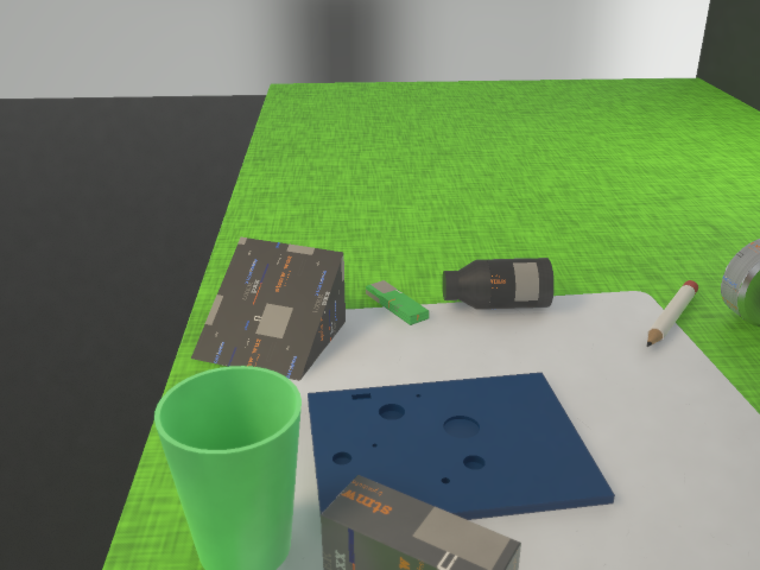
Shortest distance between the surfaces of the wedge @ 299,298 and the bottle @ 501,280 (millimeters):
100 mm
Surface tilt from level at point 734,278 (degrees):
78°
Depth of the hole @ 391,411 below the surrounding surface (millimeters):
7 mm
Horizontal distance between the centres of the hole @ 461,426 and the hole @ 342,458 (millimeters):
99 mm
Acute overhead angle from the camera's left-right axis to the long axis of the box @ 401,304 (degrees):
56°
